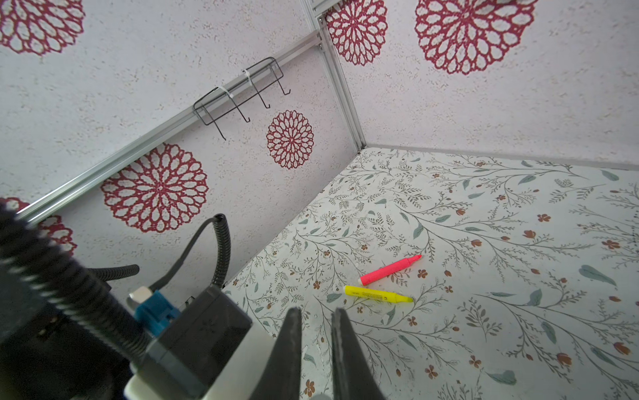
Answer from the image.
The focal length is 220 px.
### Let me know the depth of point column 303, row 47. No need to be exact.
64 centimetres

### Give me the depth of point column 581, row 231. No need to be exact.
33 centimetres

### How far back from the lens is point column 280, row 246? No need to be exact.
62 centimetres

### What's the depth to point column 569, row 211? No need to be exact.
36 centimetres

